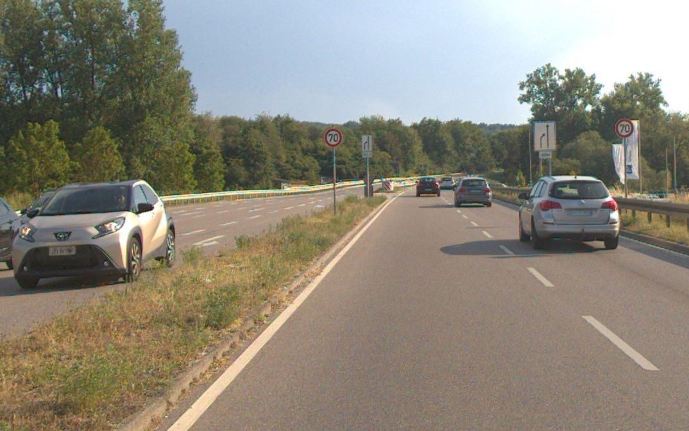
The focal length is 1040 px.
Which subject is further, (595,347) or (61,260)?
(61,260)

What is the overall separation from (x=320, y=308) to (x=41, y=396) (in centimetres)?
558

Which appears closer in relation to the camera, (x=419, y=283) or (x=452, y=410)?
(x=452, y=410)

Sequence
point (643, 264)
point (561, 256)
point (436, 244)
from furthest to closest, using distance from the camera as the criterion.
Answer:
point (436, 244)
point (561, 256)
point (643, 264)

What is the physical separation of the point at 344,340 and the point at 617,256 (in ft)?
34.8

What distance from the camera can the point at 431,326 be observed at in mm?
10660

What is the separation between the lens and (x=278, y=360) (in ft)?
29.2

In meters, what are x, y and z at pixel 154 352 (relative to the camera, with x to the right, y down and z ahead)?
(-1.48, 1.03, 8.42)

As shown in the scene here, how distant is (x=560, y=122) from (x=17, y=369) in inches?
2073

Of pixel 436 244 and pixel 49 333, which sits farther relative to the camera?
pixel 436 244

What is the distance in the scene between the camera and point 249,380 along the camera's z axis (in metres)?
8.04

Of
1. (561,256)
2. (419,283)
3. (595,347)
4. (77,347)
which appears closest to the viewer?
(77,347)

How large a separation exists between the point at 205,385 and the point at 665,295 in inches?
293

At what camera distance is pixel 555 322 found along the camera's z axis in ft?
35.8

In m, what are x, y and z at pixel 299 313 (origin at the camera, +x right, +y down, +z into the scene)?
(-0.50, 1.06, 11.92)

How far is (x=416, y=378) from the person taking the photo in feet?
26.0

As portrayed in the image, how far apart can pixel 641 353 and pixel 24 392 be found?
4966 millimetres

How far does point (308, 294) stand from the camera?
1382 centimetres

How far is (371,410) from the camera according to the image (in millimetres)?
6921

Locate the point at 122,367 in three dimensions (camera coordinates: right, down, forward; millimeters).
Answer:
(-1441, 946, 7017)

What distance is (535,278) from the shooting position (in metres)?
15.6

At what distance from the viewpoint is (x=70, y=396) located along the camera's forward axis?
21.4 feet

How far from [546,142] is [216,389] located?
52.3 meters
